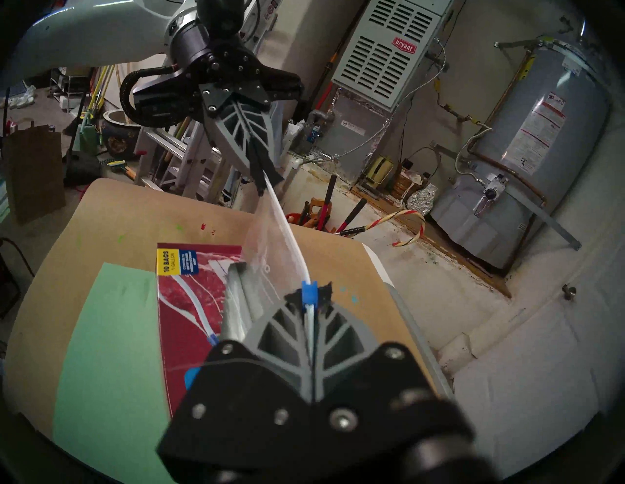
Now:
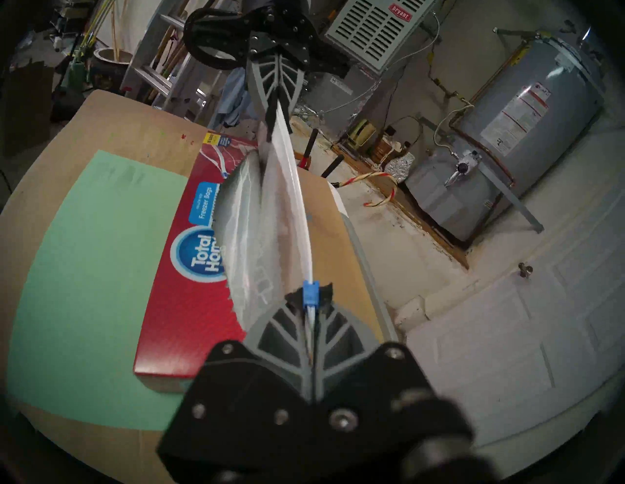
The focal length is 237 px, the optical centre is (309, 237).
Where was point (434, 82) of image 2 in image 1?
[444, 109]
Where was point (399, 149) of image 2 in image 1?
[419, 182]
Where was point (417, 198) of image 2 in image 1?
[446, 230]
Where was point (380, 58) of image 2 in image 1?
[389, 95]
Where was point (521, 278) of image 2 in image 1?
[566, 301]
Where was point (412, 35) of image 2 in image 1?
[418, 66]
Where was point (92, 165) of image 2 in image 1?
[99, 284]
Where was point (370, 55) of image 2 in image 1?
[379, 94]
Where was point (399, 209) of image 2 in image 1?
[430, 245]
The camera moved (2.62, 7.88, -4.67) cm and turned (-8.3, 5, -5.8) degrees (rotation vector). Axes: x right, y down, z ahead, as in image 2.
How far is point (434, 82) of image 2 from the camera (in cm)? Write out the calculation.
Match in image 1: (444, 109)
Lens distortion: too large to triangulate
Estimated depth: about 150.9 cm
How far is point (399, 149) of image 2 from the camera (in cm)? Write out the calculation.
Match in image 1: (419, 182)
Lens distortion: small
With the camera's turn undone = (419, 182) rotated by (8.3, -5, 5.8) degrees = (405, 158)
Shift in y = 158 - 149 = 9 px, too small to triangulate
Estimated depth: about 148.3 cm
